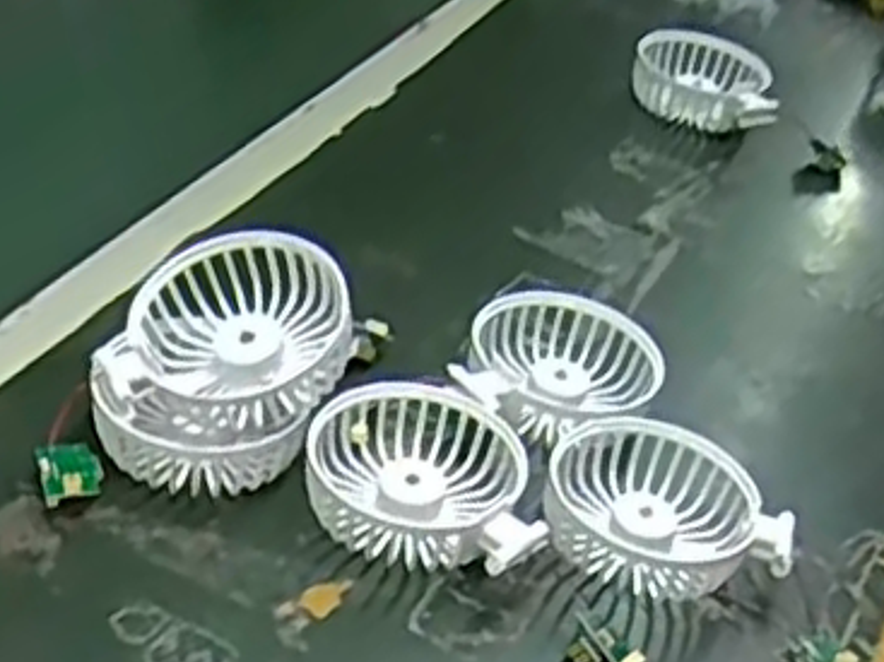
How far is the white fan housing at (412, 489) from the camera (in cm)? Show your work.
Opposite edges: (304, 477), (529, 477)
Physical span ≈ 9.5 cm
Span in pixels = 529 − 304 = 225 px
Focal length ≈ 1360 px
Depth = focal length × physical span ÷ span in pixels = 1360 × 9.5 ÷ 225 = 57.4 cm
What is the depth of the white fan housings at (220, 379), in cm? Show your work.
Opposite edges: (317, 243), (137, 481)
Physical span ≈ 12.5 cm
Span in pixels = √((317 − 137)² + (481 − 243)²) = 298 px
Depth = focal length × physical span ÷ span in pixels = 1360 × 12.5 ÷ 298 = 57.0 cm
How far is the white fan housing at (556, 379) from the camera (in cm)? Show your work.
Opposite edges: (485, 303), (629, 414)
Physical span ≈ 8.6 cm
Span in pixels = √((629 − 485)² + (414 − 303)²) = 182 px
Depth = focal length × physical span ÷ span in pixels = 1360 × 8.6 ÷ 182 = 64.3 cm
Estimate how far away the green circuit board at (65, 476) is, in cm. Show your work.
Opposite edges: (37, 476), (104, 476)
Physical span ≈ 2.6 cm
Span in pixels = 104 − 37 = 67 px
Depth = focal length × physical span ÷ span in pixels = 1360 × 2.6 ÷ 67 = 52.8 cm
